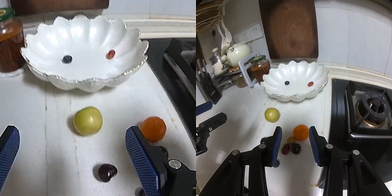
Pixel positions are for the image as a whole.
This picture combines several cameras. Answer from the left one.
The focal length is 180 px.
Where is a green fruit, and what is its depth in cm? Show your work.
Position in the image: (87, 120)
Endpoints: (73, 127), (101, 115)
Size in pixels = √((101 − 73)² + (127 − 115)²) = 30 px
Real size ≈ 4.9 cm
Depth = focal length × real size ÷ size in pixels = 180 × 4.9 ÷ 30 = 29.4 cm
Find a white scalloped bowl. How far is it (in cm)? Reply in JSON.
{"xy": [127, 35], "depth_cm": 44.3}
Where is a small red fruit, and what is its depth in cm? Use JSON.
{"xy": [111, 54], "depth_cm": 42.7}
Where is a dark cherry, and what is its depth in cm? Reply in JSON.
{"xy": [106, 172], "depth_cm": 22.4}
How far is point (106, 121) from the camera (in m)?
0.312
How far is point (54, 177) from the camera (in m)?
0.242
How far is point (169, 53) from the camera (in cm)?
40.4
